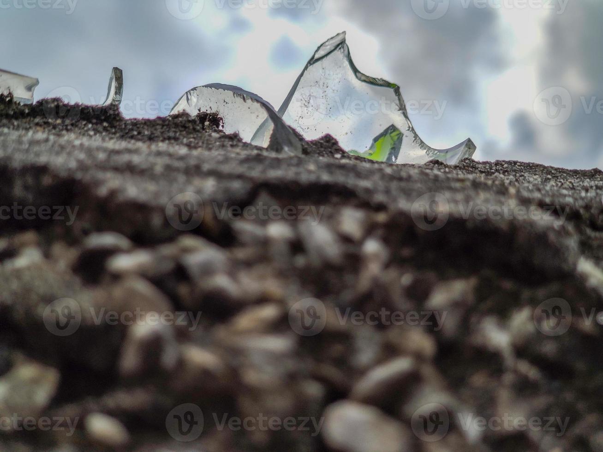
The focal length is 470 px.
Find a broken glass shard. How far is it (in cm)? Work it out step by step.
Location: (358, 111)
Endpoints: (298, 77), (456, 162)
Apparent span = sqrt((456 - 298)^2 + (162 - 77)^2) = 179 px
Physical span ≈ 7.5 cm
Depth = focal length * physical span / apparent span = 470 * 7.5 / 179 = 19.7 cm
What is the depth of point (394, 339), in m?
0.101
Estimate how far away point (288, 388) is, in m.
0.096
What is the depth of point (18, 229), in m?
0.110
